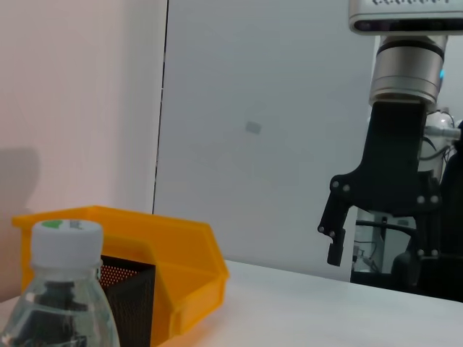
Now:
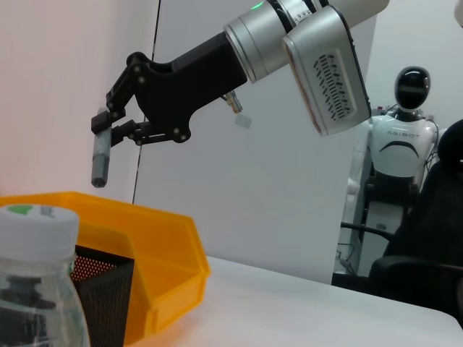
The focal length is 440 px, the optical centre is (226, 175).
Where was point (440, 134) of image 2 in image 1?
[456, 126]
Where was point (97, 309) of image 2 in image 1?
[124, 313]
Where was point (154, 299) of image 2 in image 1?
[176, 302]
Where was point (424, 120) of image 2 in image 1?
[439, 112]
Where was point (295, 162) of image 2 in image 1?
[307, 163]
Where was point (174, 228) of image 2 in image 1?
[192, 235]
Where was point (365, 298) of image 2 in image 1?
[385, 294]
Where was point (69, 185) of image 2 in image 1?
[91, 199]
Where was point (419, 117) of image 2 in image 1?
[434, 110]
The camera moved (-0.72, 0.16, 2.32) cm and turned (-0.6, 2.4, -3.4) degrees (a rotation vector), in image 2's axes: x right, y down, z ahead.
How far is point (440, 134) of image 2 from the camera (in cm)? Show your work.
Match in image 1: (456, 126)
Lens distortion: small
Corrected for the turn = (456, 126) rotated by (0.6, -2.4, 3.4) degrees = (436, 135)
Shift in x = 436 − 440 = -4 px, too small to triangulate
Depth by eye ≈ 221.2 cm
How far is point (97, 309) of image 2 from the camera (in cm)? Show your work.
Match in image 1: (124, 313)
Lens distortion: small
Corrected for the turn = (124, 313) rotated by (0.6, -2.4, 3.4) degrees = (97, 303)
Shift in y = 303 − 309 = -6 px, too small to triangulate
Depth by eye ≈ 32.0 cm
